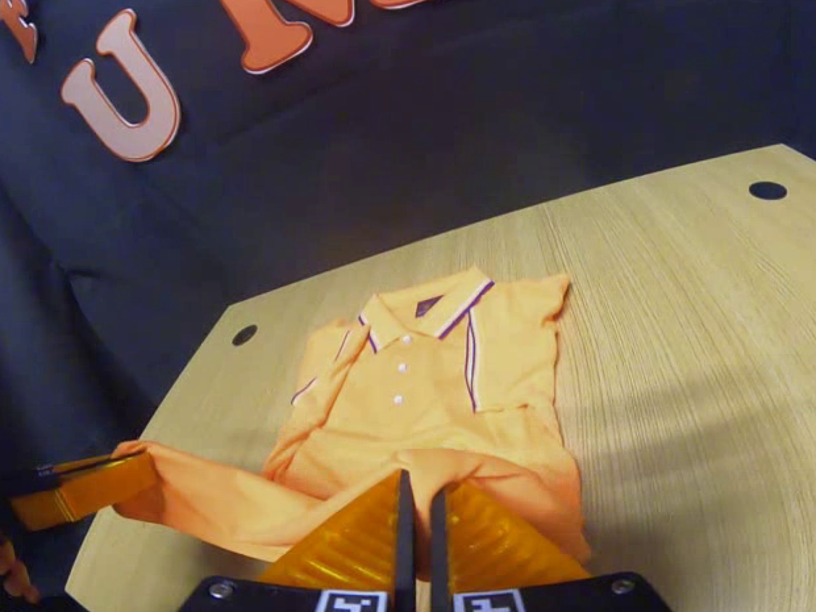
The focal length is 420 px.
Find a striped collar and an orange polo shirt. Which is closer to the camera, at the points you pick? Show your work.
Striped collar: pixel (391, 319), depth ≈ 49.5 cm
Orange polo shirt: pixel (420, 398), depth ≈ 37.5 cm
Compare the depths: 37.5 < 49.5
Closer to the camera: orange polo shirt
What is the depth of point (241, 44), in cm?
43.6
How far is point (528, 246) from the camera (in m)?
0.518
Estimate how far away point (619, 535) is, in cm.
20.2
